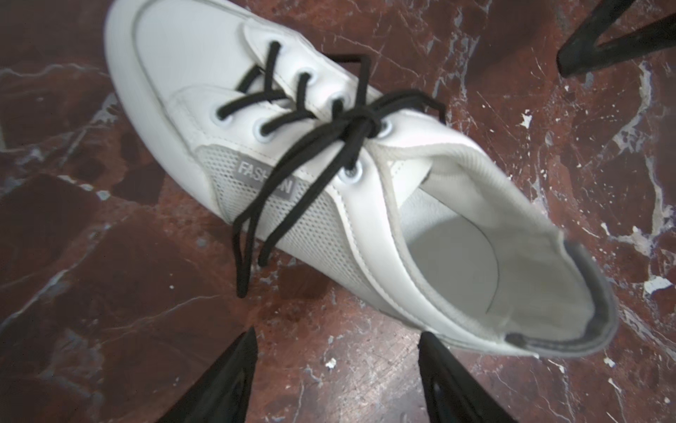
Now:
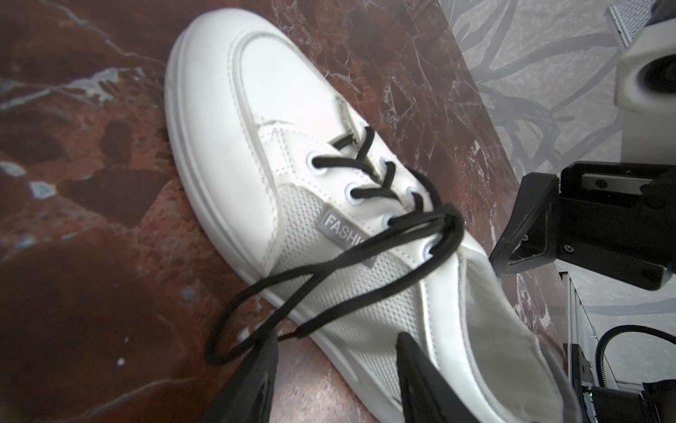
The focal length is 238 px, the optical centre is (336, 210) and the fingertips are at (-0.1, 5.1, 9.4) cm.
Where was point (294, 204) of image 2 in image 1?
[213, 162]
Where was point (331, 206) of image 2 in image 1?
[241, 153]
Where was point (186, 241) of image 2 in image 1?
[191, 206]
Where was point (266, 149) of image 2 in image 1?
[177, 122]
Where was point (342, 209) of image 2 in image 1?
[252, 152]
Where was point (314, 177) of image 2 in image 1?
[222, 129]
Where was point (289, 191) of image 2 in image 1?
[206, 152]
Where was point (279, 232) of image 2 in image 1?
[213, 189]
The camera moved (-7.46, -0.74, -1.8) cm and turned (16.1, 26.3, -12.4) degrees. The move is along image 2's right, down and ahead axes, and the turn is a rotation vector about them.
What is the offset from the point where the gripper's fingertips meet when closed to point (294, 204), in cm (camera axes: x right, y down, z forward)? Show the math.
Same point in image 1: (213, 162)
Lens distortion: small
With the camera's turn undone = (213, 162) rotated by (-16.1, -26.3, 12.4) degrees = (40, 173)
Parallax in x = 40 - 294 = -254 px
Pixels from centre = 40 - 336 = -296 px
Depth = (focal length * move right - pixels from centre * move ahead) / parallax = (238 * (-7.46) - (-296) * (-1.8)) / (-254) = (-1775.48 - 532.8) / (-254) = -2308.28 / (-254) = 9.1 cm
Right of the camera = (x - centre x) * depth / focal length = (294 - 336) * 9.1 / 238 = -1.6 cm
Down from the camera = (y - centre y) * depth / focal length = (204 - 210) * 9.1 / 238 = -0.2 cm
Offset = (right, down, depth) - fingertips = (-1.6, -0.2, 9.1) - (-0.1, 5.1, 9.4) = (-1.5, -5.3, -0.3) cm
Between the fingers? no
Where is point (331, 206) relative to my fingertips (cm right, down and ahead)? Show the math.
Same point in image 1: (241, 153)
Lens distortion: small
With the camera's turn undone = (241, 153) rotated by (-16.1, -26.3, 12.4) degrees = (96, 175)
Parallax in x = 96 - 331 = -235 px
Pixels from centre = 96 - 336 = -240 px
Depth = (focal length * move right - pixels from centre * move ahead) / parallax = (238 * (-7.46) - (-240) * (-1.8)) / (-235) = (-1775.48 - 432) / (-235) = -2207.48 / (-235) = 9.4 cm
Right of the camera = (x - centre x) * depth / focal length = (331 - 336) * 9.4 / 238 = -0.2 cm
Down from the camera = (y - centre y) * depth / focal length = (206 - 210) * 9.4 / 238 = -0.2 cm
Offset = (right, down, depth) - fingertips = (-0.2, -0.2, 9.4) - (-0.1, 5.1, 9.4) = (-0.1, -5.3, 0.0) cm
Between the fingers? no
